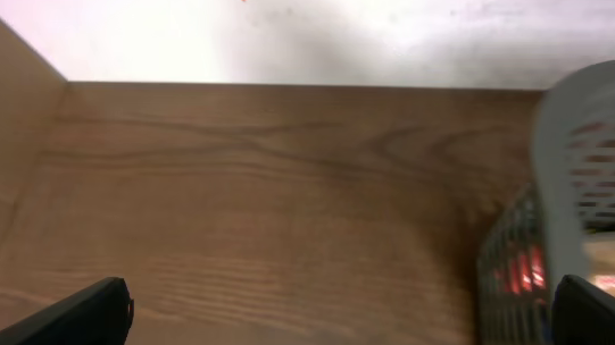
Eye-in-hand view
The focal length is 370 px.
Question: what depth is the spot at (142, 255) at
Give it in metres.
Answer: The depth is 0.489 metres.

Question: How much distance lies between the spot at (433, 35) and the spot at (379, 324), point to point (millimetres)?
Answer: Estimated: 354 millimetres.

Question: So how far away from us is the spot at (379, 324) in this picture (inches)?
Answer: Maybe 16.9 inches.

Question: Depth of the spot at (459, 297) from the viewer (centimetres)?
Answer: It's roughly 43.4 centimetres from the lens.

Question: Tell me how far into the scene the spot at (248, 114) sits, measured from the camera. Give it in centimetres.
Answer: Approximately 56.3 centimetres.

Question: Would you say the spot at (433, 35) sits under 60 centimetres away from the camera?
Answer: Yep

